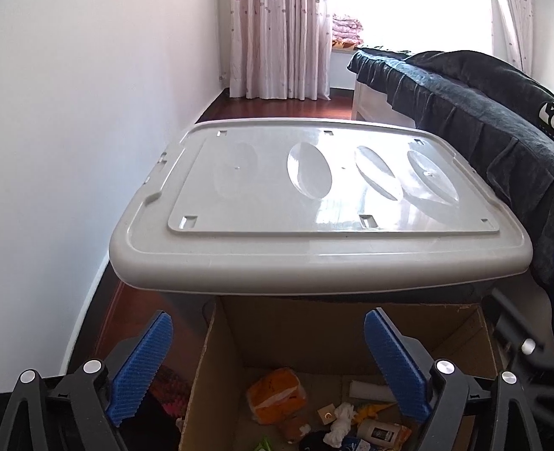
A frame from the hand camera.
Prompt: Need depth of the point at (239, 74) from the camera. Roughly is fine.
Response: 180 cm.

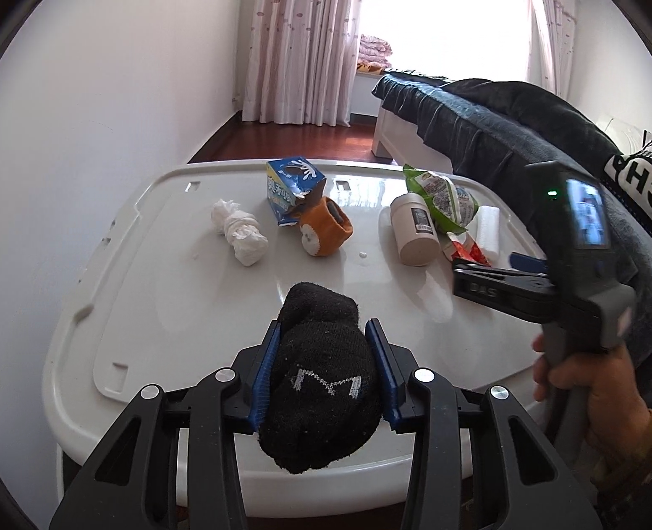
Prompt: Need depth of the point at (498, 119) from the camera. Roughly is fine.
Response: 43 cm.

